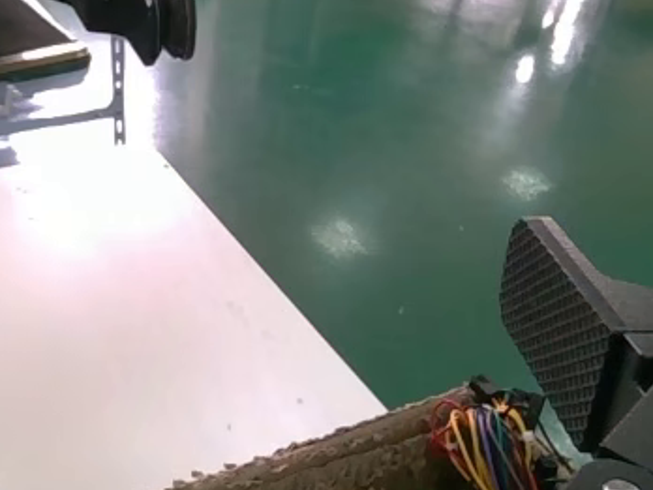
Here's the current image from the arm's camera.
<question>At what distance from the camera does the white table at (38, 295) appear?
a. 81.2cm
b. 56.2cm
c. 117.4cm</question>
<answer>a</answer>
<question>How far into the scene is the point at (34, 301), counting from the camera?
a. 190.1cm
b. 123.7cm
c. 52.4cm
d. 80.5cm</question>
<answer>d</answer>
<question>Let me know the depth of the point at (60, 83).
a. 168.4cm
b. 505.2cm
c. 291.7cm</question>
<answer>a</answer>
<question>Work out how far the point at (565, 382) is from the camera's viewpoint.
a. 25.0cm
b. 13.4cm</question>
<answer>b</answer>
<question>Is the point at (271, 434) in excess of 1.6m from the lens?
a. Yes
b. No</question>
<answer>b</answer>
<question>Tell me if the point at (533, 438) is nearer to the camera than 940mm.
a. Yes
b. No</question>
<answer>a</answer>
